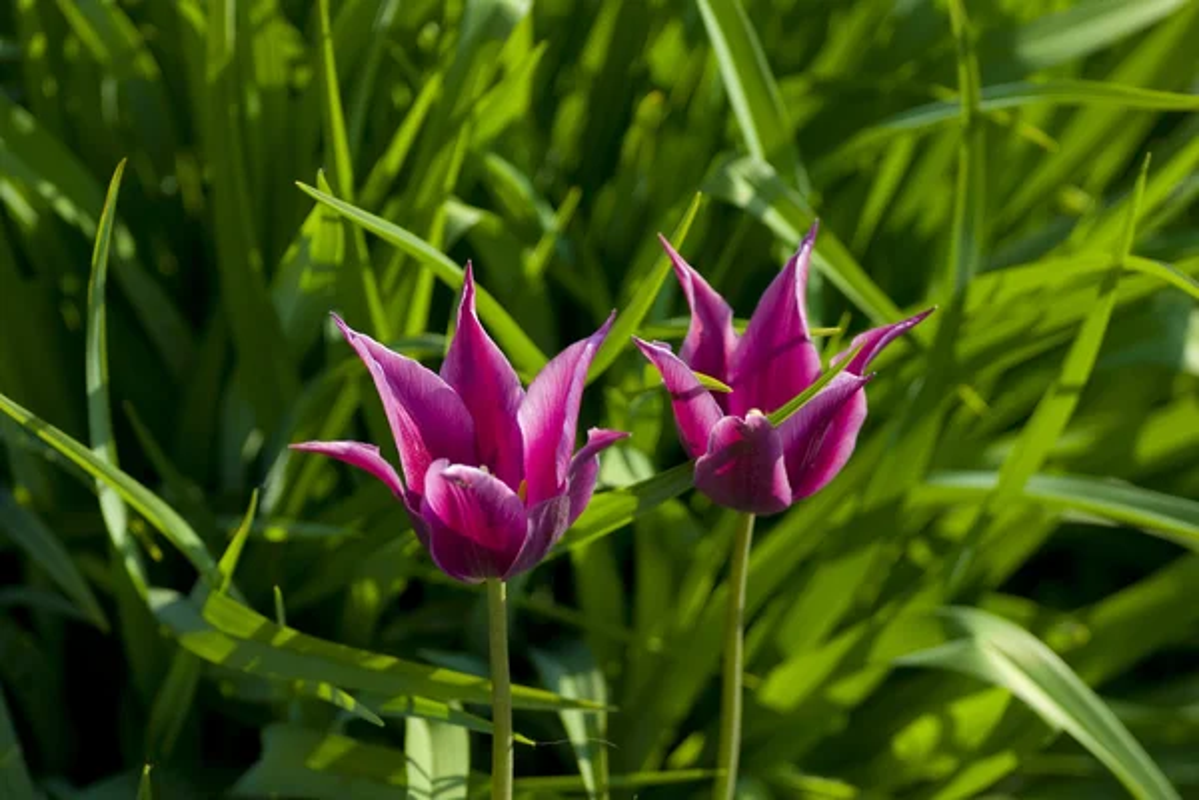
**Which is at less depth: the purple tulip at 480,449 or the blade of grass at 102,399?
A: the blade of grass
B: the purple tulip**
B

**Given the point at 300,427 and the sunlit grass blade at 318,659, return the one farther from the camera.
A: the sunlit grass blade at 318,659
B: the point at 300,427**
B

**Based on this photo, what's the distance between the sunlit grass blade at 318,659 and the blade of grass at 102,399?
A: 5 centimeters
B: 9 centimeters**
B

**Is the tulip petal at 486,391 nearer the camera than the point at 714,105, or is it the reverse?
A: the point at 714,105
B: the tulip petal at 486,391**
B

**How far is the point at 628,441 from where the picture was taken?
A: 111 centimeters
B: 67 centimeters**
B

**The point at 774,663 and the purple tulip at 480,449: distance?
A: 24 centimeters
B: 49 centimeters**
A

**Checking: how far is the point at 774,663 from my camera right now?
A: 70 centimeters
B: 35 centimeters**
A

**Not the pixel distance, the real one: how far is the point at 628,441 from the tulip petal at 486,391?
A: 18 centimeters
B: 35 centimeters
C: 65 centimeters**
A

